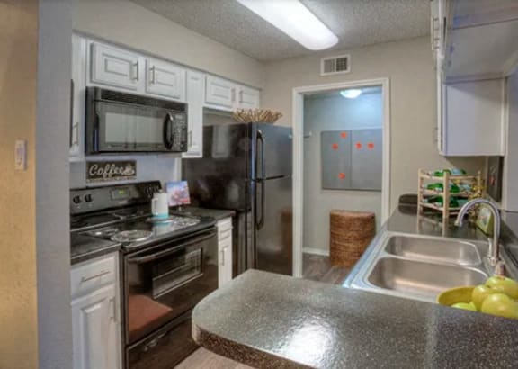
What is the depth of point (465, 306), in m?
0.753
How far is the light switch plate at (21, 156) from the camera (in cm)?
144.6
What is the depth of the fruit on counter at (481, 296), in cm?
74.9
